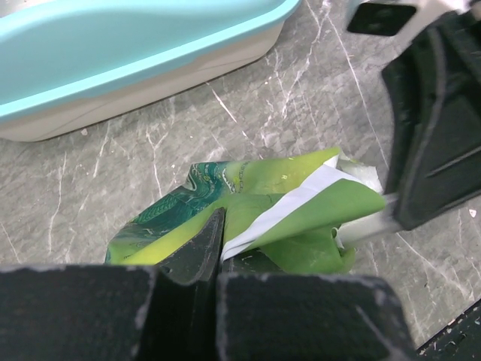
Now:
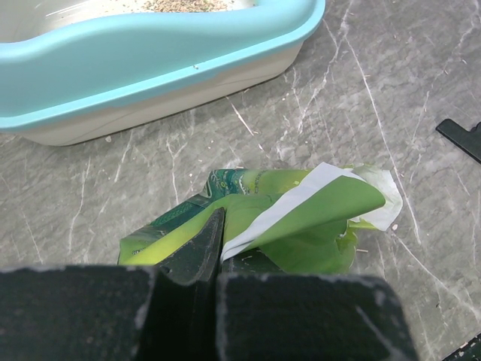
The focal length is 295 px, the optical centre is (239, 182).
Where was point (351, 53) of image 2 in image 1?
[334, 32]
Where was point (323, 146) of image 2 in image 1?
[308, 130]
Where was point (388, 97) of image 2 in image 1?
[373, 77]
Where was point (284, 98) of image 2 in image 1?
[267, 81]
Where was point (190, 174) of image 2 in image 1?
[173, 166]
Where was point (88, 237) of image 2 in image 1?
[69, 236]
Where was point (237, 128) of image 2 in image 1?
[220, 115]
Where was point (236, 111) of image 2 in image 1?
[217, 97]
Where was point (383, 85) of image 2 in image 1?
[367, 65]
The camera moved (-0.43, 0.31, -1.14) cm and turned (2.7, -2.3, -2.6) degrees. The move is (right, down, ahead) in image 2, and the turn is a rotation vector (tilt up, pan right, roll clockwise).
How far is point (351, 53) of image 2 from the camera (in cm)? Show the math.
Same point in image 1: (334, 32)
Lens distortion: small
Without the rotation = (334, 32) rotated by (-2.7, 2.3, 2.6) degrees = (351, 52)
Disparity in y = 52 - 53 = -1 px, too small to triangulate
Estimated depth: about 45.4 cm
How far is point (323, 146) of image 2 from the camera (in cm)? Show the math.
Same point in image 1: (308, 130)
Lens distortion: small
Without the rotation = (308, 130) rotated by (-2.7, 2.3, 2.6) degrees = (322, 147)
Disparity in x = 322 - 323 = -1 px, too small to triangulate
Estimated depth: about 39.8 cm
